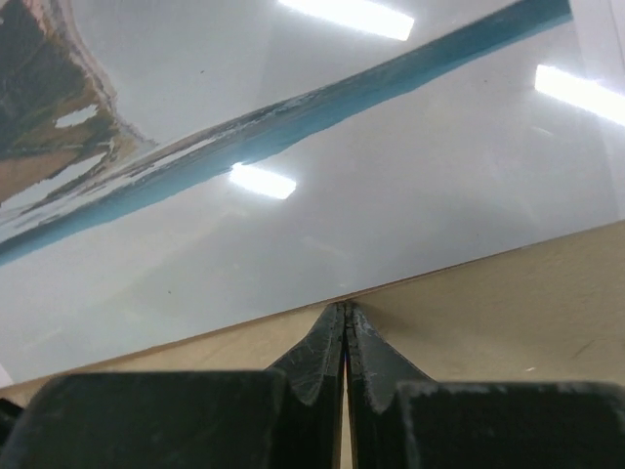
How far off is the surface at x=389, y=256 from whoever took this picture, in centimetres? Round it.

13 cm from the camera.

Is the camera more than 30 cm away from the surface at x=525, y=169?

No.

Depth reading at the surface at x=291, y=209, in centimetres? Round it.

Looks like 14 cm.

